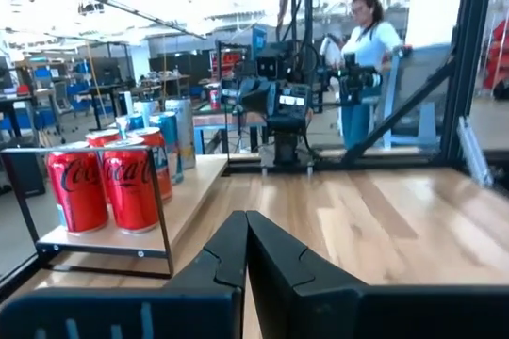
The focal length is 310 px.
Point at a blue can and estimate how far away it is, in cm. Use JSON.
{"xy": [163, 121], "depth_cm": 57.3}
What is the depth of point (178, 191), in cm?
57.3
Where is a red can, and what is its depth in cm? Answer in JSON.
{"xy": [73, 166], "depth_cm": 41.2}
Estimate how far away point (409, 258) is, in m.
0.396
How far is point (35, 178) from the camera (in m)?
3.204
